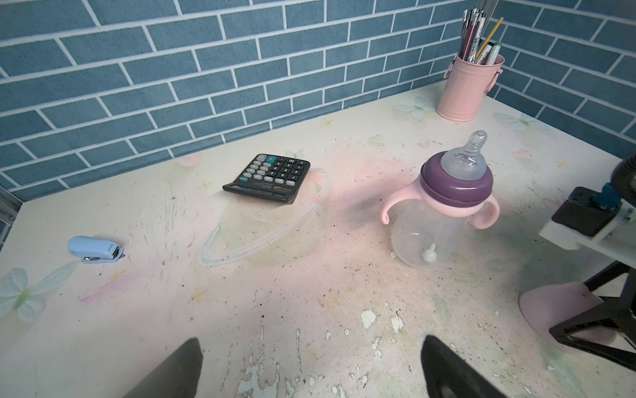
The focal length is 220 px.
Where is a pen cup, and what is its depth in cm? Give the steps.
Location: (471, 79)
Edge pixels: (446, 70), (486, 94)
Size in the image = √((486 − 446)² + (94 − 70)²) = 47 px
Actual size ≈ 10.2 cm
Distance from the camera = focal length × actual size / size in the image = 220 × 10.2 / 47 = 47.7 cm
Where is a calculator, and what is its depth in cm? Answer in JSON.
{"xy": [270, 178], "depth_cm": 40.5}
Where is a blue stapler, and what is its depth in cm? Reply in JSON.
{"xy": [96, 250], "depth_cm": 31.7}
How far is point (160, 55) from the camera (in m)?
0.40
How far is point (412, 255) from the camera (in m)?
0.31
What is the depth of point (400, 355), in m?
0.25
